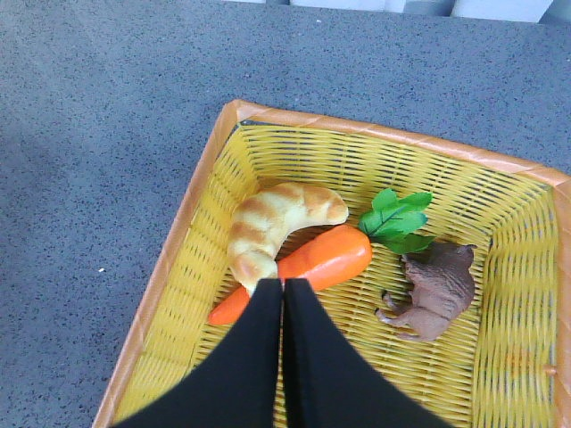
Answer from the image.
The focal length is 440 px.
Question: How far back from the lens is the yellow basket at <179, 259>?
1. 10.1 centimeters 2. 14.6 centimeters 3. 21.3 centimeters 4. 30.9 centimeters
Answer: 4.

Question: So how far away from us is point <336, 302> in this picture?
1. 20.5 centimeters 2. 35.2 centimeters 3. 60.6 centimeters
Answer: 2.

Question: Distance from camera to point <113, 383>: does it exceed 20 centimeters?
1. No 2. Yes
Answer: 2.

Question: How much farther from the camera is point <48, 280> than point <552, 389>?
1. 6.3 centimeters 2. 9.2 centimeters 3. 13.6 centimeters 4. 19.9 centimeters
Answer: 2.

